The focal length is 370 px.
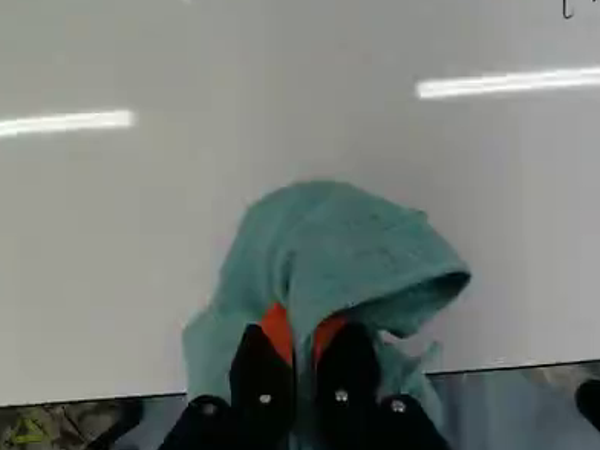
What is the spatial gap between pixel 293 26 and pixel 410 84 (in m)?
0.12

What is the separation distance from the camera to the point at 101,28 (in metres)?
0.35

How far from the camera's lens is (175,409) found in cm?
105.4

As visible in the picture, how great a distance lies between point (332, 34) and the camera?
34.1 centimetres

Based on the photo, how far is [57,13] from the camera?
357 mm

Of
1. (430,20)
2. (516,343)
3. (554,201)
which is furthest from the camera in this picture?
(430,20)

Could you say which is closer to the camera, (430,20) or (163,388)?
(163,388)

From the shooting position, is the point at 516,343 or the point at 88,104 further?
the point at 88,104

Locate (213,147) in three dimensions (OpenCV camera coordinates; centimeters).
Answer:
(-7.8, -6.9, 33.6)

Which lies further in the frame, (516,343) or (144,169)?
(144,169)

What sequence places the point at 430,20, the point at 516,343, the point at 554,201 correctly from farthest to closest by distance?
the point at 430,20 → the point at 554,201 → the point at 516,343

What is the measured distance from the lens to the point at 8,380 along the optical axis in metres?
0.29

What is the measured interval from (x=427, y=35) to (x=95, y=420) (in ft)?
3.64

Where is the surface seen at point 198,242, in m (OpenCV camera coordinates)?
(-0.088, 0.016, 0.315)

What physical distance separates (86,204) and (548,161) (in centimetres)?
40.7

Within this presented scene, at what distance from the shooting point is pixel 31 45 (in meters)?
0.35

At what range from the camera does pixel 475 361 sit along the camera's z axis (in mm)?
288

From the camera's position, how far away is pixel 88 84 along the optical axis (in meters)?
0.35

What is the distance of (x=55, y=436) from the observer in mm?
931

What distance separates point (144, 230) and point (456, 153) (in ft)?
0.92

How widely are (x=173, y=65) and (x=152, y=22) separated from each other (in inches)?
1.83

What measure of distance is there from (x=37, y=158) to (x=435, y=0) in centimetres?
38.6

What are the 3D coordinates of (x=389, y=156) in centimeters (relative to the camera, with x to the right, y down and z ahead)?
(7.9, -5.9, 32.7)
